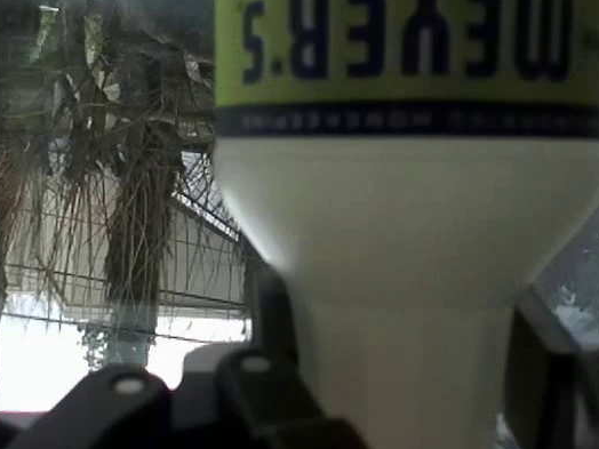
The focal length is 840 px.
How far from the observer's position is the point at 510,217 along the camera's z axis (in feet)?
0.413

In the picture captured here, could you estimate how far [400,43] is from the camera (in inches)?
4.56

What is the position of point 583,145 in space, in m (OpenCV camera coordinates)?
(0.042, -0.012, 0.129)

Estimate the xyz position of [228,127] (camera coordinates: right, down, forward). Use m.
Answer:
(-0.012, -0.016, 0.134)

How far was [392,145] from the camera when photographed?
0.390ft

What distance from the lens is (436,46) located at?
116 mm

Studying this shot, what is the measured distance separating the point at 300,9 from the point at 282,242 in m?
0.037

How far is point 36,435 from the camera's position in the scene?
10.4cm

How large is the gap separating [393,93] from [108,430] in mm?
59

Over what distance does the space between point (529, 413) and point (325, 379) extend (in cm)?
3.5

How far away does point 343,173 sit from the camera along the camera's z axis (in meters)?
0.122

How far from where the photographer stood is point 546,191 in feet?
0.415

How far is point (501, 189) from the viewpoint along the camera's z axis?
12.3 centimetres

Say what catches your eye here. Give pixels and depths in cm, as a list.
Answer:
- bottle (420, 32): 11.5 cm
